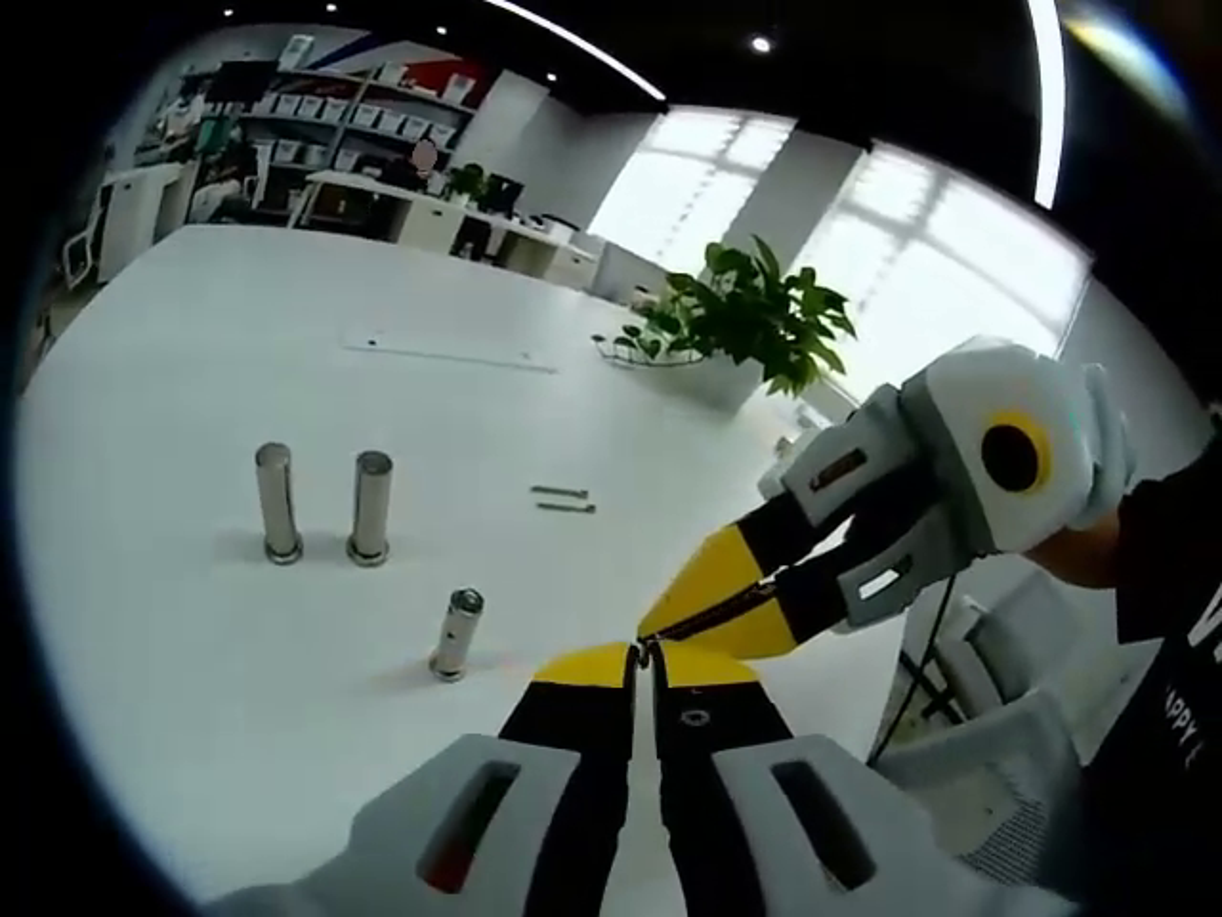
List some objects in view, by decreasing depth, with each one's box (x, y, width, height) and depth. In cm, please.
black computer monitor: [479, 174, 44, 42]; 297.3 cm
green potted plant: [445, 162, 42, 44]; 250.0 cm
white desk: [288, 170, 310, 118]; 211.8 cm
green potted plant: [596, 237, 259, 172]; 73.1 cm
silver metal cylinder: [348, 451, 45, 116]; 18.0 cm
silver metal cylinder: [428, 588, 55, 94]; 13.6 cm

